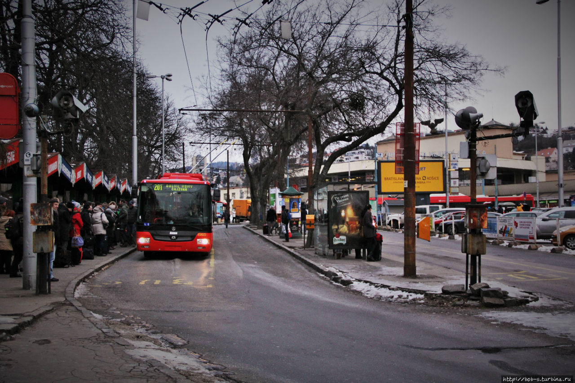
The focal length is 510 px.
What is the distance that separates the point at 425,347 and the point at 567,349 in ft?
5.50

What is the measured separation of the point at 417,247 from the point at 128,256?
13.0 meters

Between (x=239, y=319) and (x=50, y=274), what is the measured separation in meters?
4.57

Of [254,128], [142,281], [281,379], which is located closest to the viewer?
[281,379]

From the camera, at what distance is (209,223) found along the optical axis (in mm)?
18531

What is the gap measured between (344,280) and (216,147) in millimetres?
23045

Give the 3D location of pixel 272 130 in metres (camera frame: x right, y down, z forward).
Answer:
(-0.98, -4.08, 34.28)

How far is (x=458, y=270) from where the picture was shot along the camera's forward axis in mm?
15102

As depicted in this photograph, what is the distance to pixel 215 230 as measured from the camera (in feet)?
143

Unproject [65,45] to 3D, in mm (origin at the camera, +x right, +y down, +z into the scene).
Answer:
(-6817, -4494, 15742)

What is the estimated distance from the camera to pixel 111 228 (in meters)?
21.6

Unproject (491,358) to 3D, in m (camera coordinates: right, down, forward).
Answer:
(2.38, 1.94, 5.98)

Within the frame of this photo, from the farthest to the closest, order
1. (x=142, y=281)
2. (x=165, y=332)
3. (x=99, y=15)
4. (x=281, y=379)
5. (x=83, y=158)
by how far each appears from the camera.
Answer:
(x=83, y=158)
(x=99, y=15)
(x=142, y=281)
(x=165, y=332)
(x=281, y=379)

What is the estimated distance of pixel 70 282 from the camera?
11586 mm

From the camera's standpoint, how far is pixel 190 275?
14.3 m

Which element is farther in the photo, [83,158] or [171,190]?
[83,158]

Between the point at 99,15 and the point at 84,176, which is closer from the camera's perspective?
the point at 99,15

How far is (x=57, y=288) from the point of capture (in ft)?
35.1

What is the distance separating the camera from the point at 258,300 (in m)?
10.3

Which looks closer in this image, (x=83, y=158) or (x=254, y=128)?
(x=83, y=158)

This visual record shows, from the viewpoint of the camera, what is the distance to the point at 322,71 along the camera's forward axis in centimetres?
2102

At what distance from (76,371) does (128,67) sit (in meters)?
16.6

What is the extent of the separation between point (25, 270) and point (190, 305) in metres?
3.55
